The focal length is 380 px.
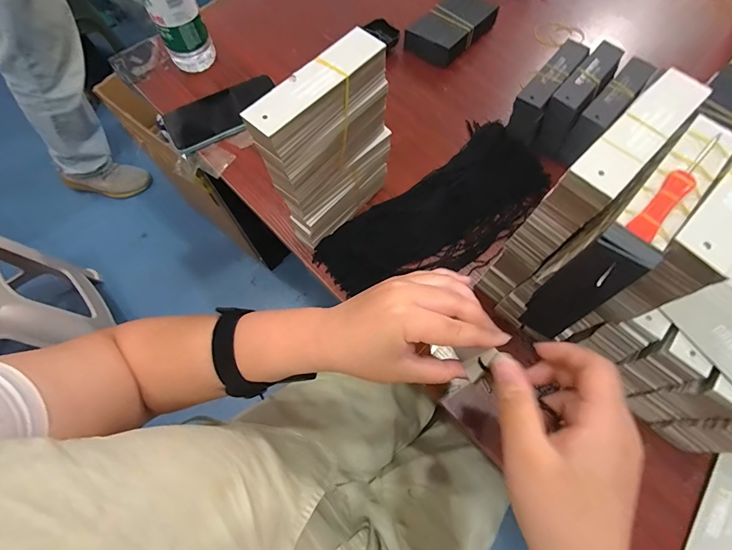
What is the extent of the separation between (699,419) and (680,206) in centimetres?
21.2

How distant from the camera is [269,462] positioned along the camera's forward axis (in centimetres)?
28.0

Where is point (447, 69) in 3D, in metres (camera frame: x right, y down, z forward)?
(0.127, -0.322, 0.589)

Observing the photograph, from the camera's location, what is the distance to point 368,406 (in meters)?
0.507

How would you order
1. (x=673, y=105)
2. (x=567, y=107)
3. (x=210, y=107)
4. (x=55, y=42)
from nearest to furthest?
(x=673, y=105) → (x=567, y=107) → (x=210, y=107) → (x=55, y=42)

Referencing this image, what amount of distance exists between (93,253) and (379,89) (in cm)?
142.9

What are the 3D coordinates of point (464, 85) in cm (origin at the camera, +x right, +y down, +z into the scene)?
(15.7, -30.0, 59.9)

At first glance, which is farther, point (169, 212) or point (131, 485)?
point (169, 212)

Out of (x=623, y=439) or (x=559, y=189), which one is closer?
(x=623, y=439)

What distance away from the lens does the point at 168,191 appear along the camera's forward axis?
4.295 feet

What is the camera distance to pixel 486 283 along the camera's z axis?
41.7 cm

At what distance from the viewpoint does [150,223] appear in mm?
1318

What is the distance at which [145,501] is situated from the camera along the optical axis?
0.203 m

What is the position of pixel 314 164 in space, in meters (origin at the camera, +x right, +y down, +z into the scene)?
(-0.044, -0.096, 0.330)

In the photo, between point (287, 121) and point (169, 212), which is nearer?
point (287, 121)

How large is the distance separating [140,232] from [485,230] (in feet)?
4.132

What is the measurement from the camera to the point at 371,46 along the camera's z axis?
0.978 ft

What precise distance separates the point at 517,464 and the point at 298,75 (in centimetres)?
30.1

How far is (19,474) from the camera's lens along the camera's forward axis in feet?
0.623

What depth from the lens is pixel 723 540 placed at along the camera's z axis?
33.4cm

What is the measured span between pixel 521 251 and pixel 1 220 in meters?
1.815

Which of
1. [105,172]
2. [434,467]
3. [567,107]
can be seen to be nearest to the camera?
[567,107]

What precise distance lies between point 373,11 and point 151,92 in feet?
1.285
